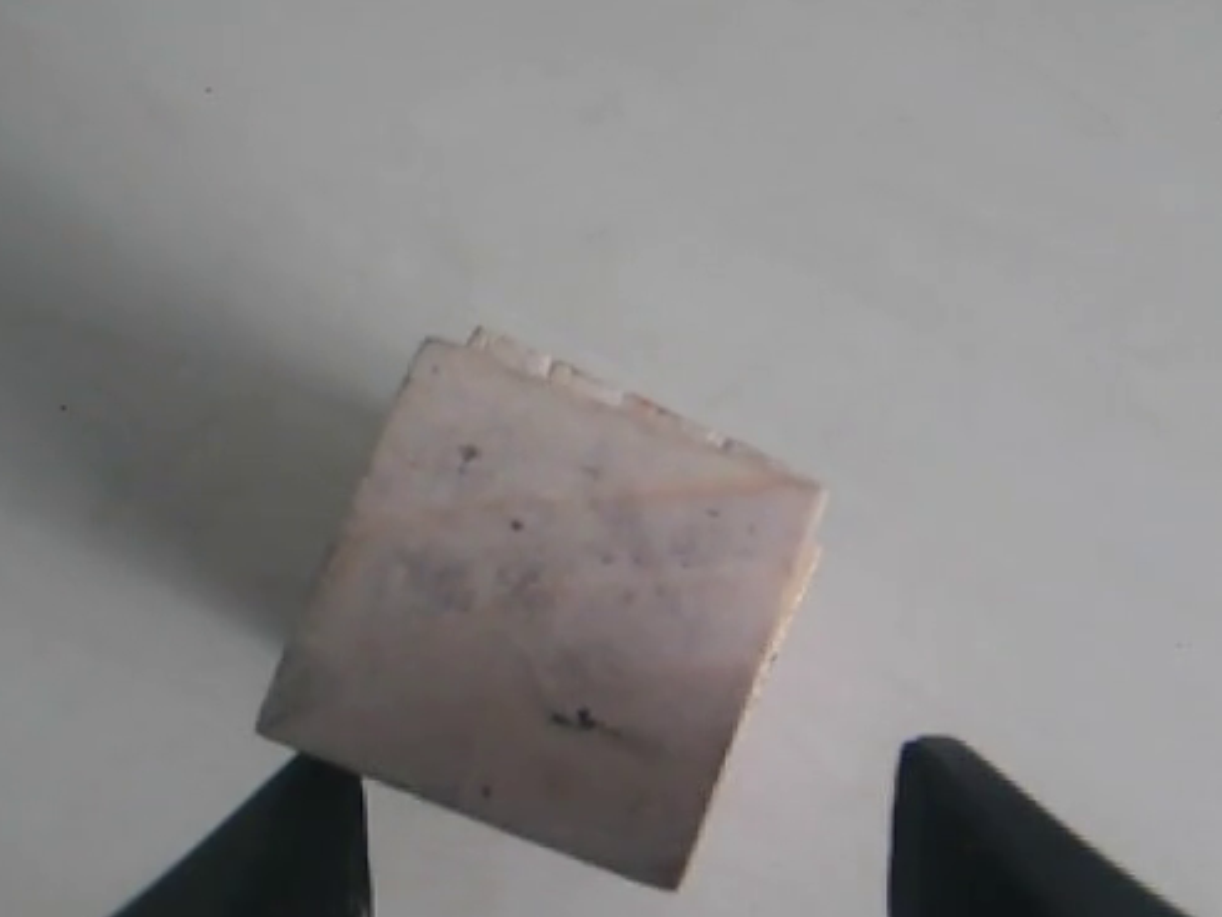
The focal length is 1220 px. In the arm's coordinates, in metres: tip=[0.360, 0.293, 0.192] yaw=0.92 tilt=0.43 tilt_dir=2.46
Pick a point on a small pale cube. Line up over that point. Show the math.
Small pale cube: at (565, 572)
Spot straight below the gripper: (630, 838)
Error right in the picture ~ -0.007 m
Error up in the picture ~ 0.026 m
Picture right, in the arm's axes = (cos(yaw), sin(yaw)) = (cos(0.92), sin(0.92)) = (0.606, 0.796)
Picture up, in the arm's axes = (-sin(yaw), cos(yaw)) = (-0.796, 0.606)
Move = error right * picture right + error up * picture up = -0.007 * (0.606, 0.796) + 0.026 * (-0.796, 0.606) = (-0.025, 0.010) m
Target = tip + move = (0.360, 0.293) + (-0.025, 0.010) = (0.335, 0.303) m
Distance to move = sqrt((-0.025)**2 + 0.010**2) = 0.027 m
Lined up to begin with (within 0.02 m)? 0.027 >= 0.02, so no
